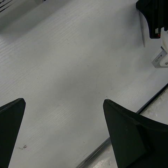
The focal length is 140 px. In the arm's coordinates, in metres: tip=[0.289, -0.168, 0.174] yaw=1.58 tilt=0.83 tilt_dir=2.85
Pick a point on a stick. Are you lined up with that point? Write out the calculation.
Stick: at (143, 35)
Spot straight below the gripper: (44, 86)
Gap right in the picture: about 0.252 m
Gap up in the picture: about 0.127 m
Picture right, in the arm's axes = (cos(yaw), sin(yaw)) = (cos(1.58), sin(1.58)) = (-0.009, 1.000)
Picture up, in the arm's axes = (-sin(yaw), cos(yaw)) = (-1.000, -0.009)
Move = gap right * picture right + gap up * picture up = 0.252 * (-0.009, 1.000) + 0.127 * (-1.000, -0.009) = (-0.129, 0.251) m
Goal = tip + move = (0.289, -0.168) + (-0.129, 0.251) = (0.160, 0.083) m
Distance to move = sqrt((-0.129)^2 + 0.251^2) = 0.282 m
Lined up (within 0.02 m)? 0.282 >= 0.02, so no
